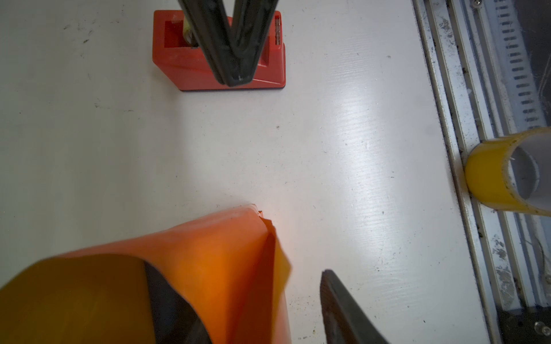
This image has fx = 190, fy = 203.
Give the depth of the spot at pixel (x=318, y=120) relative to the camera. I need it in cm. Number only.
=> 27.0
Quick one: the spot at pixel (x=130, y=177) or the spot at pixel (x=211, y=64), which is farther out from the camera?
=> spot at pixel (x=130, y=177)
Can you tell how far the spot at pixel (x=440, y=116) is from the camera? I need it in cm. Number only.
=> 26.9
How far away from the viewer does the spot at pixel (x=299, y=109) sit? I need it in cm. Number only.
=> 27.2
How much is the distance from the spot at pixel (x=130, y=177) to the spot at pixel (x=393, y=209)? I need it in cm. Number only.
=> 36.7
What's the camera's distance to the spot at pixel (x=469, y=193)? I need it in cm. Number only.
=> 26.0
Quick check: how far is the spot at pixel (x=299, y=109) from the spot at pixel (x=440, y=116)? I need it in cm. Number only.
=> 19.8
